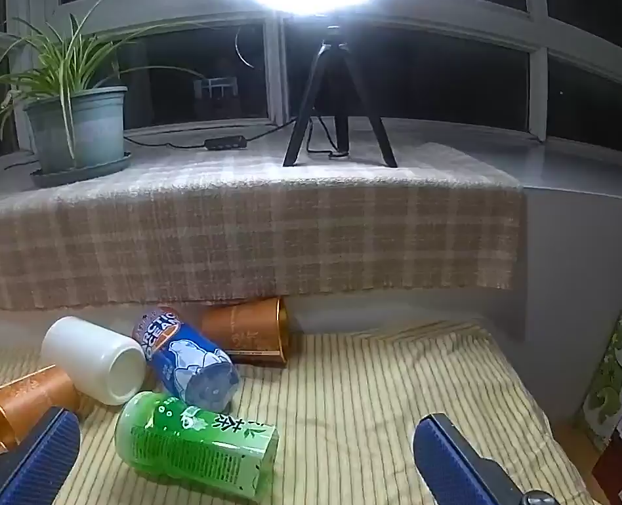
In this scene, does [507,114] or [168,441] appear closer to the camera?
[168,441]

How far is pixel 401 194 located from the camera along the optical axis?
1.374ft

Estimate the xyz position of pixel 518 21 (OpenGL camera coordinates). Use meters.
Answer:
(0.733, 0.787, -1.074)

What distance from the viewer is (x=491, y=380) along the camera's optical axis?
39.2 centimetres

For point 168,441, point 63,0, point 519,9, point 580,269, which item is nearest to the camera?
point 168,441

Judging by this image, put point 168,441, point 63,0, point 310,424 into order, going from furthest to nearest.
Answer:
point 63,0
point 310,424
point 168,441

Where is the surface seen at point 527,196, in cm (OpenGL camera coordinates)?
(26.9, 7.3, -44.4)

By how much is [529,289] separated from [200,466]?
1.551ft

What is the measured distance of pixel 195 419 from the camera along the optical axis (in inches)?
10.52

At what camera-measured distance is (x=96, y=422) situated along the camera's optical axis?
0.322m

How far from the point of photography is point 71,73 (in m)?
0.416

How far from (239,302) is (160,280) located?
0.090 meters

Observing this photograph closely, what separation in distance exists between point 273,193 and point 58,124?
0.974 feet

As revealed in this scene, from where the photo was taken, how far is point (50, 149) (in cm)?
43.3

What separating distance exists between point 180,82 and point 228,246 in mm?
868

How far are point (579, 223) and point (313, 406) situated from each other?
434 mm

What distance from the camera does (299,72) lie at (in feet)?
3.541

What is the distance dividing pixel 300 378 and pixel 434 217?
8.92 inches

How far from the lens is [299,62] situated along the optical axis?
1.068m

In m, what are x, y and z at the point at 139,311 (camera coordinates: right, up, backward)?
(-0.195, -0.067, -0.427)

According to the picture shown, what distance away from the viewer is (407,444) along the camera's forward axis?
1.037 ft

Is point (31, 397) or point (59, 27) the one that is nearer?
point (31, 397)

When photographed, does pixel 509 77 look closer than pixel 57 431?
No
